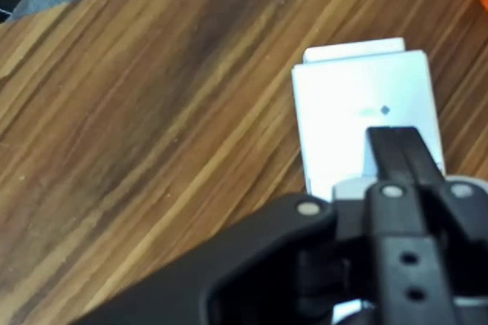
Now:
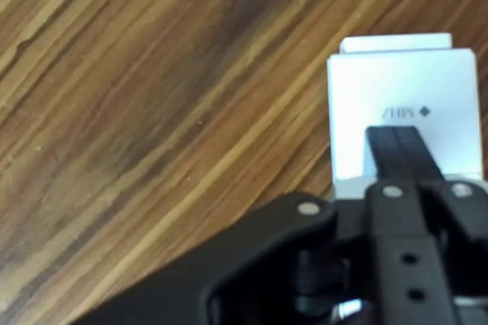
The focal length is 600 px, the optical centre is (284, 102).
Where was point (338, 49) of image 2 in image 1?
[301, 60]
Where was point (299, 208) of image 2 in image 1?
on the gripper
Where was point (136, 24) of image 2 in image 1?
[109, 54]
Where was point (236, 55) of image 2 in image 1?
[205, 74]
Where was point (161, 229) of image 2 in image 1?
[146, 245]
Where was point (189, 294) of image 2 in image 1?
on the gripper
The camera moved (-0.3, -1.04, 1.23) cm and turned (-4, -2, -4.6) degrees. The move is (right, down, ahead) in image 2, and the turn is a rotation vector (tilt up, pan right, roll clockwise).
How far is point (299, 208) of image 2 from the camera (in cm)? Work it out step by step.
Match in image 1: it moves with the camera, so can't triangulate
Estimated depth ≈ 11.8 cm
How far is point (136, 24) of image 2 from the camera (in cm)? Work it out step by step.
Match in image 1: (109, 54)
Lens distortion: small
With the camera's turn undone = (109, 54) rotated by (4, 2, 4.6) degrees = (136, -1)
Parallax in y = -1 − 24 = -25 px
Pixels from centre = -1 − 102 = -103 px
Depth = (focal length × move down − pixels from centre × move ahead) ÷ parallax = (600 × (-1.04) − (-103) × 1.23) ÷ (-25) = (-624 − (-126.69)) ÷ (-25) = -497.31 ÷ (-25) = 19.9 cm
